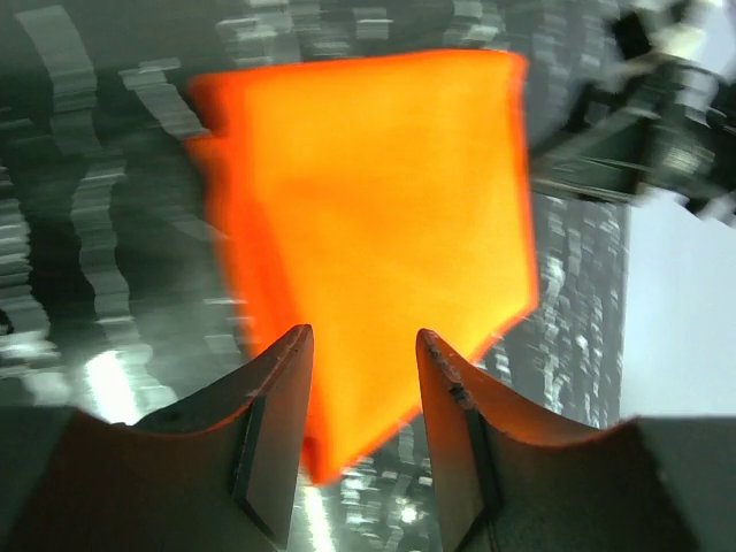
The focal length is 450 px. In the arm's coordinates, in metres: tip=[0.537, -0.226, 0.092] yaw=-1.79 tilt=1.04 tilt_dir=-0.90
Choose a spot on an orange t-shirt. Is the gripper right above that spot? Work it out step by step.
Orange t-shirt: pixel (380, 207)
Spot straight below the gripper: (236, 305)
Offset right in the image ≈ 0.064 m
Offset up in the image ≈ 0.045 m
Image right, in the arm's axes = (cos(yaw), sin(yaw)) = (cos(-1.79), sin(-1.79)) = (-0.217, -0.976)
Image up, in the arm's axes = (-sin(yaw), cos(yaw)) = (0.976, -0.217)
Move = offset right × image right + offset up × image up = 0.064 × (-0.217, -0.976) + 0.045 × (0.976, -0.217) = (0.030, -0.072) m
Target = tip + move = (0.537, -0.226) + (0.030, -0.072) = (0.567, -0.298) m
Length of the move = √(0.030² + (-0.072)²) = 0.078 m
Lined up (within 0.02 m)? 0.078 ≥ 0.02, so no
